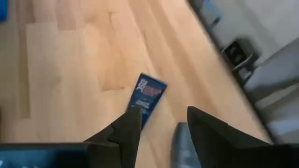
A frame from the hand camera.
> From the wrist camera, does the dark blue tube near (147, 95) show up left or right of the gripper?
Left.
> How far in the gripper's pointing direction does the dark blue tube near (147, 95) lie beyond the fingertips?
11.2 centimeters.
